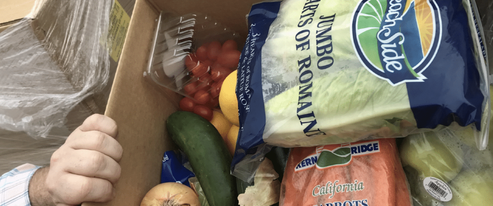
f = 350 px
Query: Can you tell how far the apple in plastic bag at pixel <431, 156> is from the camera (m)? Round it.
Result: 0.41m
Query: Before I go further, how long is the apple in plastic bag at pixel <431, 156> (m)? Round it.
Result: 0.07m
